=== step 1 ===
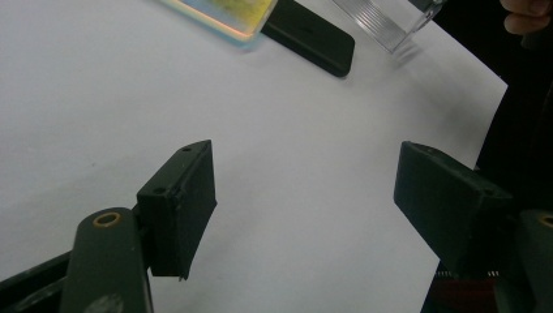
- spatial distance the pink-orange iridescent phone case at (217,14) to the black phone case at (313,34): 9.7 centimeters
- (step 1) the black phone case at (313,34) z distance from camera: 28.7 centimeters
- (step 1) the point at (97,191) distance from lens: 13.9 centimeters
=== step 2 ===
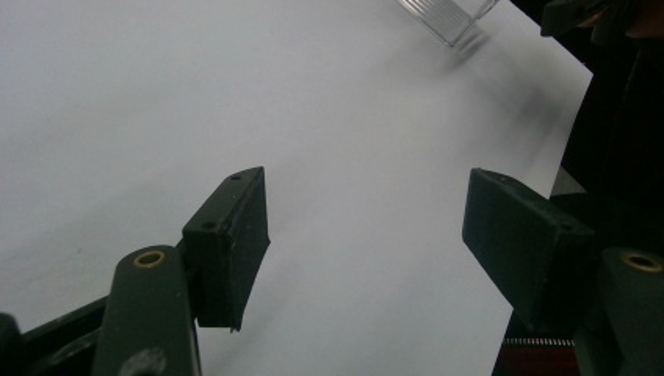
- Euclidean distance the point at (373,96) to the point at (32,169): 20.7 centimeters
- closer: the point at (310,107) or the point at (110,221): the point at (110,221)
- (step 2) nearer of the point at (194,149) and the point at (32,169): the point at (32,169)
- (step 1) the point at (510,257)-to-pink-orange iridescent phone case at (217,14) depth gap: 18.9 centimeters
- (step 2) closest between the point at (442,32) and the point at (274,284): the point at (274,284)
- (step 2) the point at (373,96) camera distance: 26.0 centimeters
